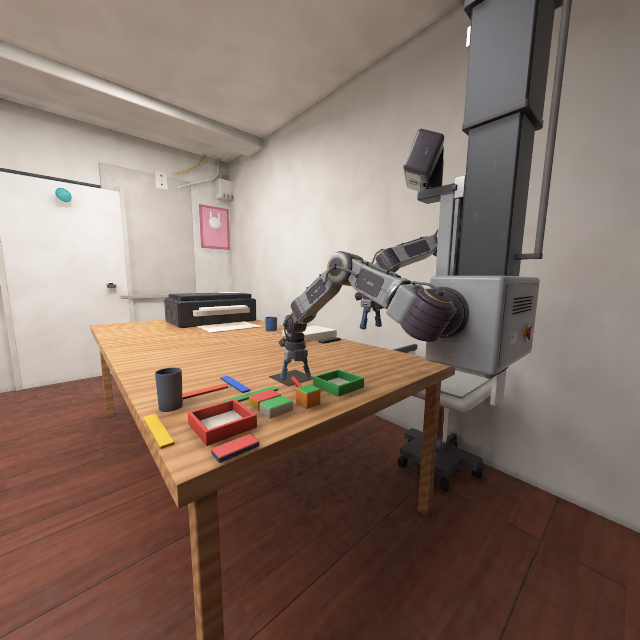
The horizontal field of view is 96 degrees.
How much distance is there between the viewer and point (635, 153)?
120.7cm

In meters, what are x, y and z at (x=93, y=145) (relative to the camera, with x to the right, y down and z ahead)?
(-2.389, -1.840, 3.019)

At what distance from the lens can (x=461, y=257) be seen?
0.710 meters

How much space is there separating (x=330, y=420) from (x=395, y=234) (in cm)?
168.3

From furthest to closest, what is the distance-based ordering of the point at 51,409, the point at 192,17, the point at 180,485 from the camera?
1. the point at 51,409
2. the point at 192,17
3. the point at 180,485

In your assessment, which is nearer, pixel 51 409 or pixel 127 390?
pixel 127 390

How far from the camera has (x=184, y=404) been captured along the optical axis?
856 mm

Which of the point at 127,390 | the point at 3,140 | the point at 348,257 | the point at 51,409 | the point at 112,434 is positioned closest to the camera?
the point at 348,257

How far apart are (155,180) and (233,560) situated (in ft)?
12.542

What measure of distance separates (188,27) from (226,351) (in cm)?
208.5

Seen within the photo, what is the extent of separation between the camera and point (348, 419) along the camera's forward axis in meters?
0.831

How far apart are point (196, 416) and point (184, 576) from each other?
0.828 m

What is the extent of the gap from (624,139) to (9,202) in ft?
14.512

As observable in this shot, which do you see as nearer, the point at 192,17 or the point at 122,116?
the point at 192,17

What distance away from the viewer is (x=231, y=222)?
4.061m

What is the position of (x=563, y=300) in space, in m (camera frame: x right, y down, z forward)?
(1.211, -0.097, 1.424)

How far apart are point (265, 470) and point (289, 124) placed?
10.227 feet

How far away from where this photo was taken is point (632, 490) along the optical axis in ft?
4.271

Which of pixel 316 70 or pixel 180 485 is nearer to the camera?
pixel 180 485

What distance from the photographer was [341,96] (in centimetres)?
236.7

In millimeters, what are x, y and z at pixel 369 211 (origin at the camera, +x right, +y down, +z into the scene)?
(390, -856, 2257)

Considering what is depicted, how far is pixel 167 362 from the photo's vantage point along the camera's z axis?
1275 millimetres

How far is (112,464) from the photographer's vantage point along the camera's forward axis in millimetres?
1733
